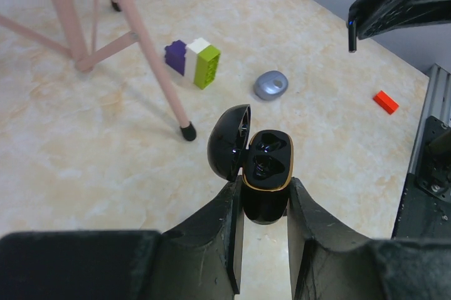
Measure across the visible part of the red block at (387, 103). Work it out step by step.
Physical size ~ 5.0 cm
Opposite edges: (377, 94), (395, 110)
Size in pixels = sqrt((395 - 377)**2 + (110 - 94)**2) = 24 px
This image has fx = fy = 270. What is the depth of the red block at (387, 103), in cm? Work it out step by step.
Distance from the camera = focal length * physical size / size in pixels = 270 * 5.0 / 24 = 56.2 cm
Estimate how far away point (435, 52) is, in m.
0.693
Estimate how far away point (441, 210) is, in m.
0.464
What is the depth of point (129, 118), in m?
0.377
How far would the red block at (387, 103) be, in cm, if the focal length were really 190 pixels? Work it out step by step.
Distance from the camera = focal length * physical size / size in pixels = 190 * 5.0 / 24 = 39.6 cm
